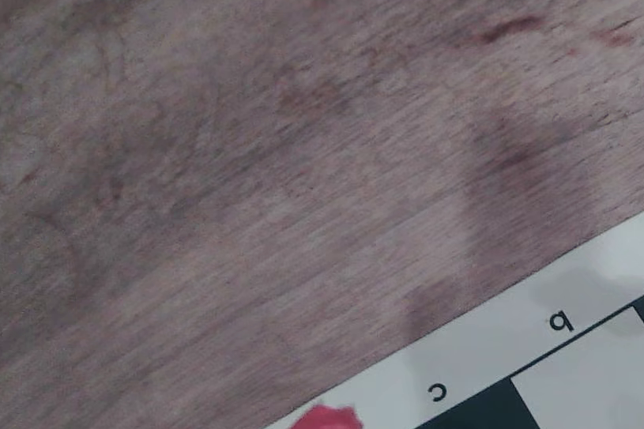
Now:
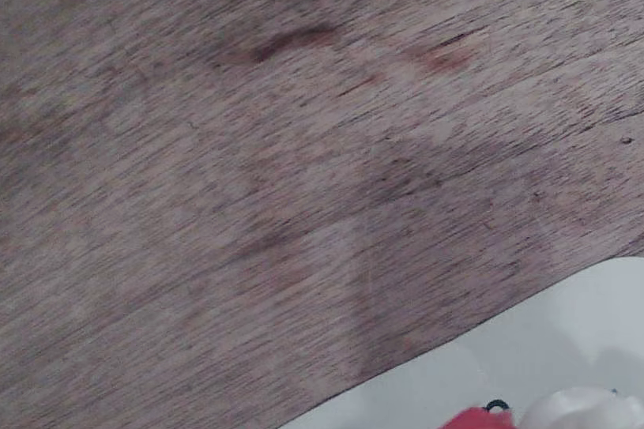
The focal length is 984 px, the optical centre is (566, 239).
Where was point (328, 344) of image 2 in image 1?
[565, 218]
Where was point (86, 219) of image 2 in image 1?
[375, 153]
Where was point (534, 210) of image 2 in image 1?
out of view
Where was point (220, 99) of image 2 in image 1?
[465, 69]
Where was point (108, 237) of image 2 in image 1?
[396, 163]
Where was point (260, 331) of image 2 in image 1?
[519, 214]
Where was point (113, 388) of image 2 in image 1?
[415, 259]
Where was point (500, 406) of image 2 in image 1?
out of view
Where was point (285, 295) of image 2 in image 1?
[533, 190]
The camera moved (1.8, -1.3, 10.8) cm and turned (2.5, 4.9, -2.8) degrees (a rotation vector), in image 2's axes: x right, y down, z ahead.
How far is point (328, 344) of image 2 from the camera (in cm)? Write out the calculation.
Match in image 1: (565, 218)
Lens distortion: too large to triangulate
Depth ≈ 16.8 cm
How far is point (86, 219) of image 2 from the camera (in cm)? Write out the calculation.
Match in image 1: (375, 153)
Lens distortion: too large to triangulate
Depth ≈ 18.3 cm
